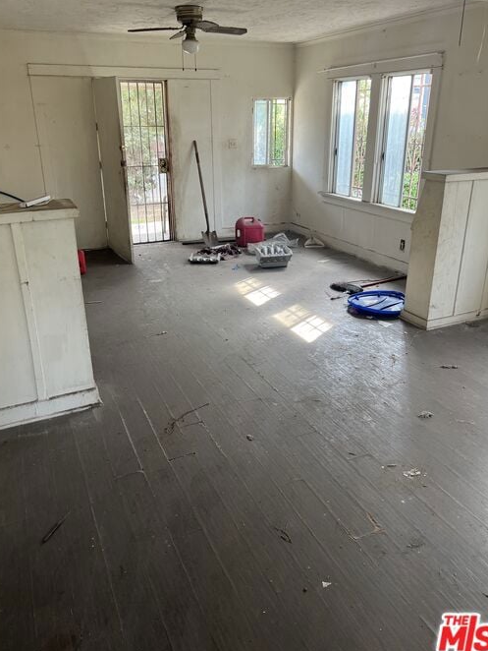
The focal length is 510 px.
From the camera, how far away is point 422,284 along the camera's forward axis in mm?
4191

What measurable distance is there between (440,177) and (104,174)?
4.31 metres

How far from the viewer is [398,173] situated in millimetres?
5499

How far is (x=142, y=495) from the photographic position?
94.9 inches

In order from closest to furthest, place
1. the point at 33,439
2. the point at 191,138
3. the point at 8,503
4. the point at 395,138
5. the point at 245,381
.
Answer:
the point at 8,503, the point at 33,439, the point at 245,381, the point at 395,138, the point at 191,138

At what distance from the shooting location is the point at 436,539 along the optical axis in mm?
2129

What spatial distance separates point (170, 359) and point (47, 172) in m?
3.84

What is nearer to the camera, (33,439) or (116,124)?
(33,439)

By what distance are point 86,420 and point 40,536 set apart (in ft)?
2.92

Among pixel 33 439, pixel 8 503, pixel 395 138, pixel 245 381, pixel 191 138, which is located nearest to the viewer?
pixel 8 503

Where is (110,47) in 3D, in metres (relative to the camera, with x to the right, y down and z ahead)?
(-1.61, -3.35, 6.07)

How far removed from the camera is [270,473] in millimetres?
2543

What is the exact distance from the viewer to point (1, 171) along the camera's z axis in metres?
6.06

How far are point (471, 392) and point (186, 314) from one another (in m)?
2.48

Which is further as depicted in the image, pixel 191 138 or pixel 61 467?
pixel 191 138

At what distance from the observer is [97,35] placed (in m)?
5.94

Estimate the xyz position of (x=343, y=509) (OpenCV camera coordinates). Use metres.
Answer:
(0.45, 0.83, 2.30)

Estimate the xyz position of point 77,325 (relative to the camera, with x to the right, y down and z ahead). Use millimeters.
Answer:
(-962, -4, 2941)

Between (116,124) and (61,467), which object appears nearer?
(61,467)

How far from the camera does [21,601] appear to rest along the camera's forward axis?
1.89 meters

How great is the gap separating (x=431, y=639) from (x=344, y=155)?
18.9 ft

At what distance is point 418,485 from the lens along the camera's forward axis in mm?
2441

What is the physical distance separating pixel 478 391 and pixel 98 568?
2503mm
